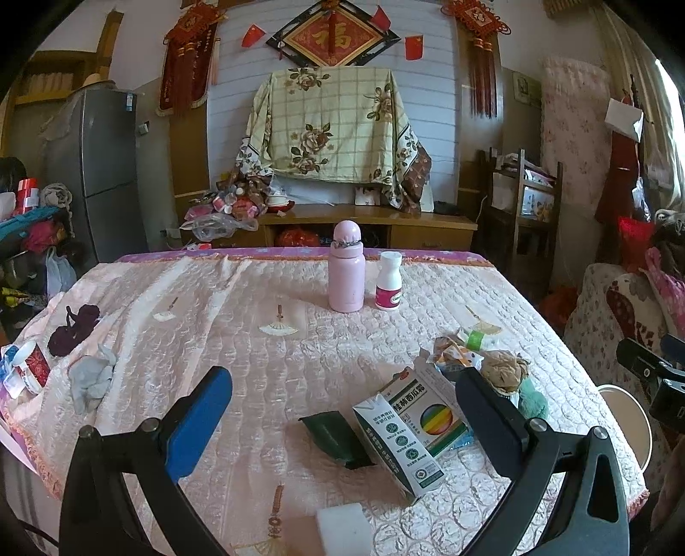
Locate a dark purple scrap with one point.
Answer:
[73, 327]

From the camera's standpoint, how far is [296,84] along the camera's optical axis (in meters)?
1.173

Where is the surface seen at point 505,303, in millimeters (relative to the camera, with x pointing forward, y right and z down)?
(516, 372, 21)

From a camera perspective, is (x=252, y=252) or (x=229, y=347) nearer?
(x=229, y=347)

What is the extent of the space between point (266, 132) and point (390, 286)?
136.5cm

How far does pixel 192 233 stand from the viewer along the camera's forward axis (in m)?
1.391

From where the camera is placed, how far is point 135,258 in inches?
31.05

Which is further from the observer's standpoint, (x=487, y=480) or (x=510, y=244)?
(x=510, y=244)

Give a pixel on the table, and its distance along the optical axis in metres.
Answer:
(257, 282), 0.591 metres

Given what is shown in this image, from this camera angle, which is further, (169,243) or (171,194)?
(169,243)

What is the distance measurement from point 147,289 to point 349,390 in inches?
20.45

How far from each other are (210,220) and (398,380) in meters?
1.371

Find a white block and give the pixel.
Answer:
(345, 530)

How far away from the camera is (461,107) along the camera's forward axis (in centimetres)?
128.5

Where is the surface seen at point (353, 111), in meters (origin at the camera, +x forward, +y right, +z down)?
(1.260, 0.069, -1.059)

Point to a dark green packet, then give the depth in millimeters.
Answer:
[336, 439], 237 millimeters

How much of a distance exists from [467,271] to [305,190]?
1.273 meters

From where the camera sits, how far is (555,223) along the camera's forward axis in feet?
3.809

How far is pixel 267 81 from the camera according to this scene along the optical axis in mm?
1150

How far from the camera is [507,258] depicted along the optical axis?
4.170ft

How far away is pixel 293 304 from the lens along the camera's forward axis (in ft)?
1.681

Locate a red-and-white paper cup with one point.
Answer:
(31,366)

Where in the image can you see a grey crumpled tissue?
(91, 381)
